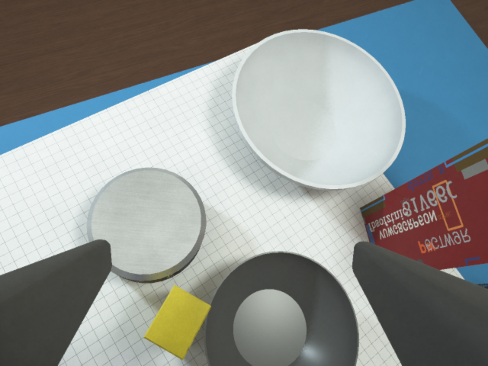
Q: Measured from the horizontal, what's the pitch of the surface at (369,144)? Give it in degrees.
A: 45
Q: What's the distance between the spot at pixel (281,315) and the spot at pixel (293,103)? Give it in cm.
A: 19.8
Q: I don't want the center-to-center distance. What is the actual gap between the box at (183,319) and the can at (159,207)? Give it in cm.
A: 1.0
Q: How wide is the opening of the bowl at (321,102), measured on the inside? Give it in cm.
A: 14.8
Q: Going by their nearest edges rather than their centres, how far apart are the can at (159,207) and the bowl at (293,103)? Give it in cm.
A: 5.3
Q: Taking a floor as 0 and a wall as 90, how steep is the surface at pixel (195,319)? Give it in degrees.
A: 0
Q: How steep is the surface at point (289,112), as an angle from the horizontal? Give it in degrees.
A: 0
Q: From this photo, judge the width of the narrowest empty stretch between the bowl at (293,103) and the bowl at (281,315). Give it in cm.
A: 5.3
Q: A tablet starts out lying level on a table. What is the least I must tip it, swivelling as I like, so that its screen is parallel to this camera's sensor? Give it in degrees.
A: 22
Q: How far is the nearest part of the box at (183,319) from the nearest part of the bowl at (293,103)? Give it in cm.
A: 10.9
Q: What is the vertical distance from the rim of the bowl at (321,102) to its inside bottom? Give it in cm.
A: 4.7
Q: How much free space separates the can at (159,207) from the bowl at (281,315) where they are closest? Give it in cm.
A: 2.8
